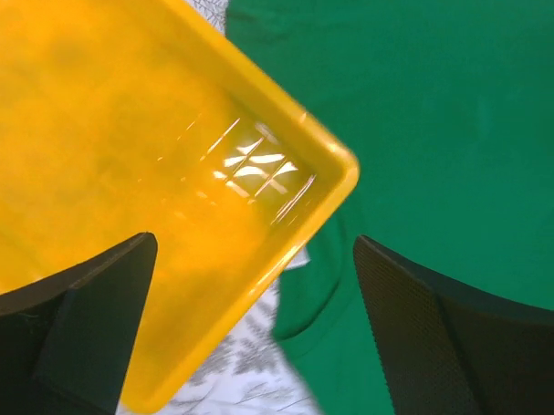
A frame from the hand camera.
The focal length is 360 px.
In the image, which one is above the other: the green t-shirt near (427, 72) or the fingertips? In the image, the green t-shirt near (427, 72) is above the fingertips.
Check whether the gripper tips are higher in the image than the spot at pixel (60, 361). Yes.
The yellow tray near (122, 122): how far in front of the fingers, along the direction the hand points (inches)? Roughly 6.6 inches.
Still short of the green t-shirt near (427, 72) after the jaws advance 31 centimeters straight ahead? no
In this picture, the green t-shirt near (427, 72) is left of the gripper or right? I'm going with right.
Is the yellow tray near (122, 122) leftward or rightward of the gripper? Pretty sure it's left.
